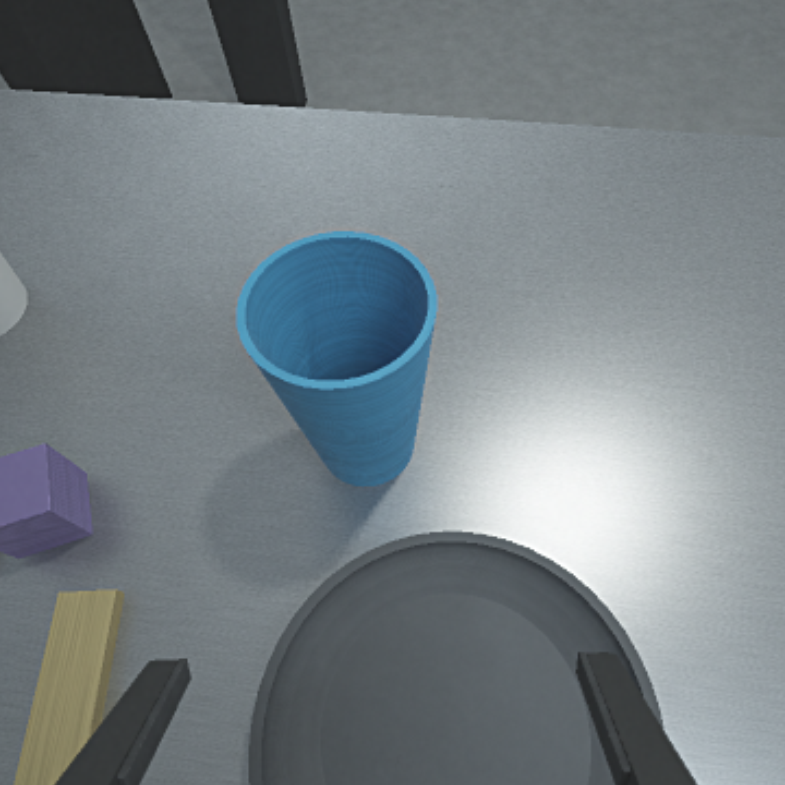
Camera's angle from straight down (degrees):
32
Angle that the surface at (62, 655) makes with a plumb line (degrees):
90
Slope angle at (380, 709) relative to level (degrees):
0
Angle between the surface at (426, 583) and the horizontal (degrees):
23
